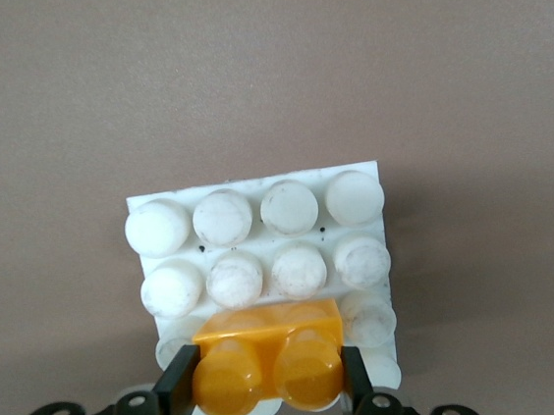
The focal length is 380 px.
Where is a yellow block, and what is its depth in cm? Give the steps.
Pixel: (269, 351)
Opposite edges: (195, 370), (340, 350)
Size in pixels = sqrt((340 - 195)^2 + (370 - 350)^2) = 146 px
Physical size: about 5.6 cm
Distance = focal length * physical size / size in pixels = 380 * 5.6 / 146 = 14.6 cm
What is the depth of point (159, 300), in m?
0.185
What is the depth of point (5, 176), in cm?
19.0
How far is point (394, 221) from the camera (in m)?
0.207
